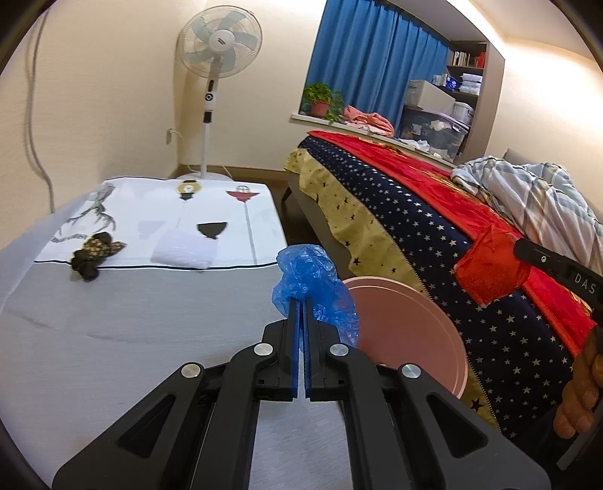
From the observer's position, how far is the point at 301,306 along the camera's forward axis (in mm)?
118

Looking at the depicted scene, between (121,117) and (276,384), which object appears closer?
(276,384)

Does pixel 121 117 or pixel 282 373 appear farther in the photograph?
pixel 121 117

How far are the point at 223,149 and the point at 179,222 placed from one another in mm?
1228

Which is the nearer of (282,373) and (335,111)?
(282,373)

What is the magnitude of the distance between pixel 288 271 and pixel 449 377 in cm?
32.5

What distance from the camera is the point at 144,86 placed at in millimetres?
558

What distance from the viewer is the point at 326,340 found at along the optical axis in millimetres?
89

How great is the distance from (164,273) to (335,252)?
516 millimetres

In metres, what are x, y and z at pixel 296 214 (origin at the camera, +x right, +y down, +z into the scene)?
(-0.027, -0.179, 1.323)

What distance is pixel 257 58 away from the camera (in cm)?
109.8

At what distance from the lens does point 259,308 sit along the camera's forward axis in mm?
272

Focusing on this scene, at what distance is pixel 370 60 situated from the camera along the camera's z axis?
172.4 centimetres

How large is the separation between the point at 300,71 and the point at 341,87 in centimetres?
88.4

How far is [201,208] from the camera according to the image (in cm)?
44.2

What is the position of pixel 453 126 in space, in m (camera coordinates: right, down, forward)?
(1.520, -1.197, 1.734)

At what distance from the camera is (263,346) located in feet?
0.262

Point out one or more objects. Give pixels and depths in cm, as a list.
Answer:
- bin (415, 332): 36.7 cm
- table (113, 339): 17.8 cm
- blue bag (315, 283): 12.6 cm
